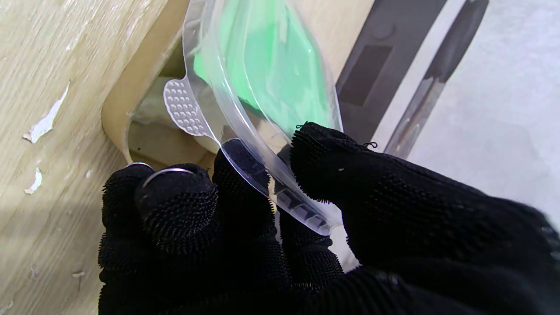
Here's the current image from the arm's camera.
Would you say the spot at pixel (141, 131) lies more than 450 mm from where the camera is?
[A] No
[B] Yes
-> A
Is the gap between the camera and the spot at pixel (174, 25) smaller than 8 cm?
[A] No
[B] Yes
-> A
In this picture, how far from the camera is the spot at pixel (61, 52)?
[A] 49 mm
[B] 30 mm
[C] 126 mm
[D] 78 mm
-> C
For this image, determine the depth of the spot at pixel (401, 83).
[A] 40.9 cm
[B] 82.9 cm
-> A
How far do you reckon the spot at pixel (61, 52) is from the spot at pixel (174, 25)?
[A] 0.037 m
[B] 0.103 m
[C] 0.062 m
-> C
